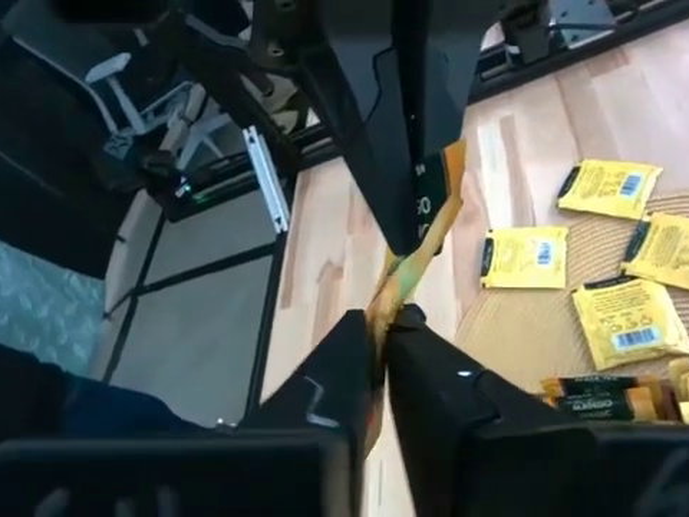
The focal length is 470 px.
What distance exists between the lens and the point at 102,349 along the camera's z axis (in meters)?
2.29

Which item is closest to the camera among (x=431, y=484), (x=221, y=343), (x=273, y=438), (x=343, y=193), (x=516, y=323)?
(x=273, y=438)

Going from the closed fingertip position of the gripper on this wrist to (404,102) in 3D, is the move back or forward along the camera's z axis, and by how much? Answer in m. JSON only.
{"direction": "forward", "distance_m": 0.020}

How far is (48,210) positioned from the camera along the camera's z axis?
227.0 centimetres

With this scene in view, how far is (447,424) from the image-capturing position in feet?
0.21

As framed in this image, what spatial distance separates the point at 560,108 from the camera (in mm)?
519

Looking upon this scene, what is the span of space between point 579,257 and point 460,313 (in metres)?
0.12

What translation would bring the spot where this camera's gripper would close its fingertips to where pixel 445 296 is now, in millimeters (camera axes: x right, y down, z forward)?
(91, 20, 360)

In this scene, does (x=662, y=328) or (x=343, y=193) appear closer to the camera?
(x=662, y=328)

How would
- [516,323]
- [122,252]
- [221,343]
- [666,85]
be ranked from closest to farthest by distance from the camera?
[516,323] < [666,85] < [221,343] < [122,252]

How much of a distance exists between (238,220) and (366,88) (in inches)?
87.03

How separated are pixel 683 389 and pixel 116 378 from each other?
7.377 ft

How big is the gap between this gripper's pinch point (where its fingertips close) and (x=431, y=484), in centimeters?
4.0

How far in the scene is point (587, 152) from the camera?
469 mm

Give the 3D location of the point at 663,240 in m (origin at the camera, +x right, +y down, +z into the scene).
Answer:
(0.260, -0.015, 0.382)

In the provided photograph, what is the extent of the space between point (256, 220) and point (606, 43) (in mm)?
1811

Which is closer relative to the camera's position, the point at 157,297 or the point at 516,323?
the point at 516,323

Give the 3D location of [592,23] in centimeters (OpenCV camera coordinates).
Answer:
(27.3, -25.9, 51.3)

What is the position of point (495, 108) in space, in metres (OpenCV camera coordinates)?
(0.184, -0.182, 0.570)

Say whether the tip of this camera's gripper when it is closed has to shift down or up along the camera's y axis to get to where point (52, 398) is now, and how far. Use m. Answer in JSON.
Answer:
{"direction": "down", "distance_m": 0.210}

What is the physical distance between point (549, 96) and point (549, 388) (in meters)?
0.37

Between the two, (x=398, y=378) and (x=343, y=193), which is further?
(x=343, y=193)

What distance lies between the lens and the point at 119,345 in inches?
87.72

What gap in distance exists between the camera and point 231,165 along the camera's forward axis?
31.35 inches

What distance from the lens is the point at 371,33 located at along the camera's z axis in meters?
0.11

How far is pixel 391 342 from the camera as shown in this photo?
95 millimetres

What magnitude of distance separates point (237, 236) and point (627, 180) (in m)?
1.93
